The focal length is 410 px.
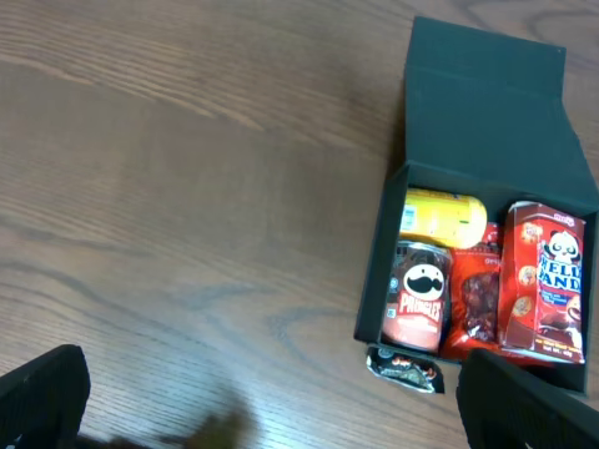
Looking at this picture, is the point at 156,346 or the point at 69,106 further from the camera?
the point at 69,106

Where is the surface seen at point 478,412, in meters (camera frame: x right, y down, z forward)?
(0.038, 0.040, 0.089)

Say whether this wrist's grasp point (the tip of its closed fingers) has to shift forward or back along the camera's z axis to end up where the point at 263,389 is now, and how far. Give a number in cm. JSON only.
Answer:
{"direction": "forward", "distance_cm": 33.9}

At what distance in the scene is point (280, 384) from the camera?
43.6cm

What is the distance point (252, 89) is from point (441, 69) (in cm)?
24.2

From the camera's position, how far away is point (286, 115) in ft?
1.641

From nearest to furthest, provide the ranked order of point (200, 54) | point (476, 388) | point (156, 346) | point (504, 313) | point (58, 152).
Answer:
point (476, 388), point (504, 313), point (156, 346), point (58, 152), point (200, 54)

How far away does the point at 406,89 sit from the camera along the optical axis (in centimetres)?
49.6

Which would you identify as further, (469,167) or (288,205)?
(288,205)

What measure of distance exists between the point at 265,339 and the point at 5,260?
0.311 metres

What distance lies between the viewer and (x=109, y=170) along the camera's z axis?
1.536ft

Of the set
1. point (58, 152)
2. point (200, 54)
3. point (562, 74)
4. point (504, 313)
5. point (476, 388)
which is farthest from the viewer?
point (562, 74)

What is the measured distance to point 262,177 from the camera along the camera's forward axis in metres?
0.482

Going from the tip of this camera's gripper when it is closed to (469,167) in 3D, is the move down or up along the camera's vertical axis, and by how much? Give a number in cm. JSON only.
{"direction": "up", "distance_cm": 9.0}

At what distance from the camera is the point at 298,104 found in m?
0.504

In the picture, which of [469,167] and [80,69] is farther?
[80,69]

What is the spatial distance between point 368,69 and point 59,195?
0.411 metres

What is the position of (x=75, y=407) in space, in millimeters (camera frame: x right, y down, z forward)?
(-51, 42, 88)

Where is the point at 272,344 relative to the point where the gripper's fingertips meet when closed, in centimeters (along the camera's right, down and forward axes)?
(-2.2, 9.8, 34.9)

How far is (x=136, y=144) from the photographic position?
0.477m

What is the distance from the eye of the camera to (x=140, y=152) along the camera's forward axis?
0.476m

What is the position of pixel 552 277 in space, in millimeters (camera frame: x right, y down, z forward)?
(236, 50, 395)

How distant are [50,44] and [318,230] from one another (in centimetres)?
41.9

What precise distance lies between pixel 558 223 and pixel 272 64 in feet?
1.197

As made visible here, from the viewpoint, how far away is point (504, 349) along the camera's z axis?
403 millimetres

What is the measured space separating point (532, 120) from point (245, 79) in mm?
345

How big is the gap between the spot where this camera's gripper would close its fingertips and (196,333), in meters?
0.371
